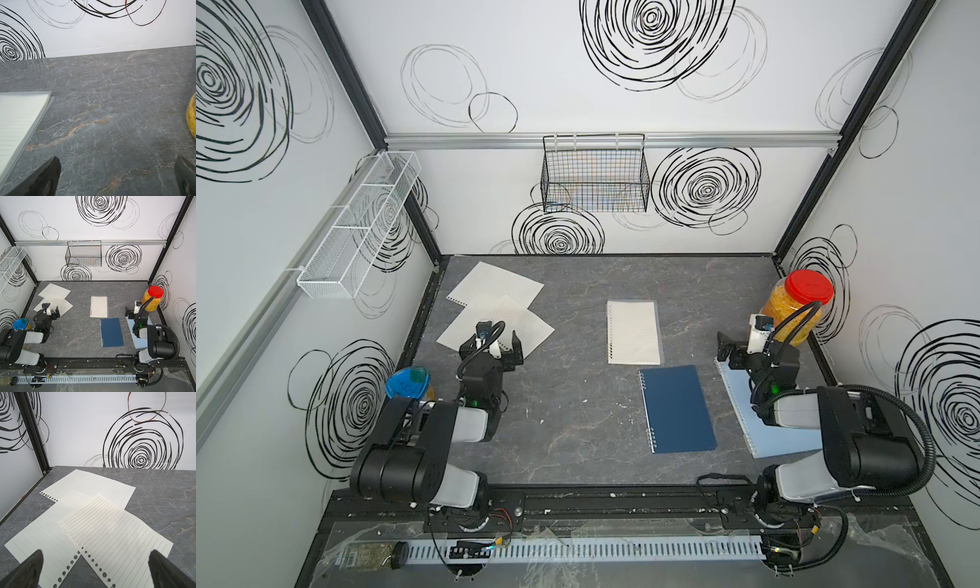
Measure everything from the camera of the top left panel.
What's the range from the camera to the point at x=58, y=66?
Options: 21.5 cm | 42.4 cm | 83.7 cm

42.4 cm

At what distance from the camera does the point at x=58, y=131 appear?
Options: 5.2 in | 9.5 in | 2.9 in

9.5 in

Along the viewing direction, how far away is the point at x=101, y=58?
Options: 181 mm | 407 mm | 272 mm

407 mm

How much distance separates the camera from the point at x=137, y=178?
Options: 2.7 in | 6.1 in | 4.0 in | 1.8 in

6.1 in

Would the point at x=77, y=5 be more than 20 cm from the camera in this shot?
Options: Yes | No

Yes

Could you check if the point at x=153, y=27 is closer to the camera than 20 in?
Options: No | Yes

Yes

